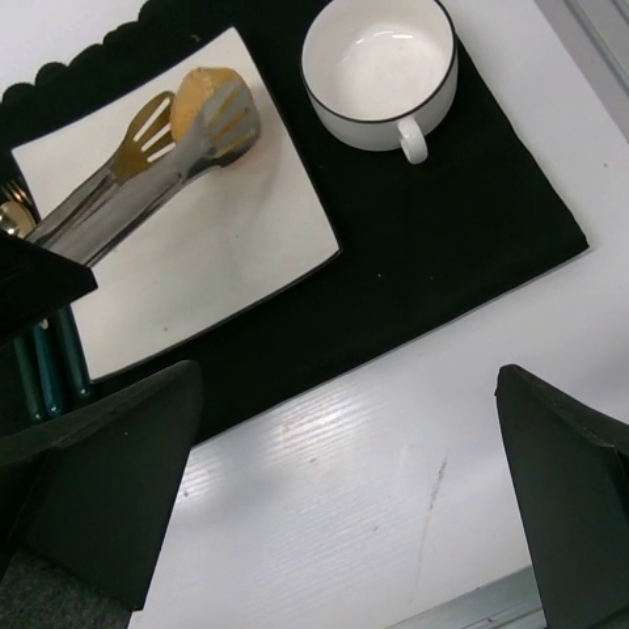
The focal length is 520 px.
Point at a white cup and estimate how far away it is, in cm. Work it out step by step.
Position in the image: (379, 58)
Edge pixels: (304, 81), (455, 81)
Apparent size = 455 - 304 = 151 px
Physical size ≈ 10.3 cm
Depth = focal length * physical size / apparent size = 520 * 10.3 / 151 = 35.5 cm
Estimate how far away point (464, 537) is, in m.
0.336
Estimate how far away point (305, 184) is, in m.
0.373
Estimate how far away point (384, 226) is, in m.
0.370
